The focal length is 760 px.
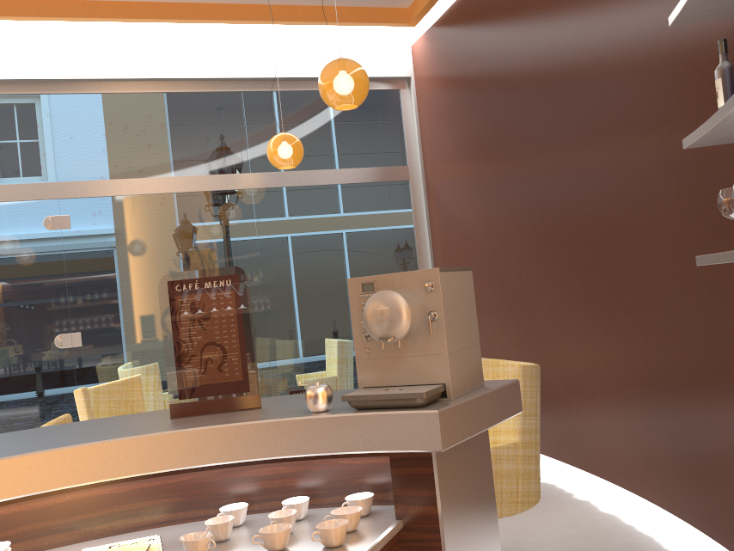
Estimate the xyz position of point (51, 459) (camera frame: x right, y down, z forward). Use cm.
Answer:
(-76, 44, 184)

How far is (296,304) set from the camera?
706 cm

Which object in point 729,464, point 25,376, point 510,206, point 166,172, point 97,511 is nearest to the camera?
point 97,511

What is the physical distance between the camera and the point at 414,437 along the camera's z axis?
5.99 feet

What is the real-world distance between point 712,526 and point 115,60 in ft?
18.9

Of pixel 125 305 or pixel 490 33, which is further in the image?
pixel 125 305

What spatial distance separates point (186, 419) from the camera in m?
2.13

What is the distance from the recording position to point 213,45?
6.90 m

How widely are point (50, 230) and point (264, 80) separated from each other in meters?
2.31

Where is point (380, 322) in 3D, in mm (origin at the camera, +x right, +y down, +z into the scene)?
(34, 120, 1938)

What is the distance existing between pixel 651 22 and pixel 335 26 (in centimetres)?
386

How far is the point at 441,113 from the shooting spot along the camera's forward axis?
690cm

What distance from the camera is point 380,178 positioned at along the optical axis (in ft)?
24.2

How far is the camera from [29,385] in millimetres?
6371

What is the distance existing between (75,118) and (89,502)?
207 inches

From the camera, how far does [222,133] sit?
22.8 ft

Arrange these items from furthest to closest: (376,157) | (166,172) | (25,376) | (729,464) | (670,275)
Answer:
(376,157) → (166,172) → (25,376) → (670,275) → (729,464)

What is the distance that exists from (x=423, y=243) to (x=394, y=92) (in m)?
1.51

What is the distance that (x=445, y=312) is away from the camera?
1956 mm

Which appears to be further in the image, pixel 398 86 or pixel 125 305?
pixel 398 86

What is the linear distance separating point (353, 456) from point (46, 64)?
18.7 feet

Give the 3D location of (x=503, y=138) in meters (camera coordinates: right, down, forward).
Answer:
(1.04, -1.04, 5.78)

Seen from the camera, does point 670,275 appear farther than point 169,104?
No
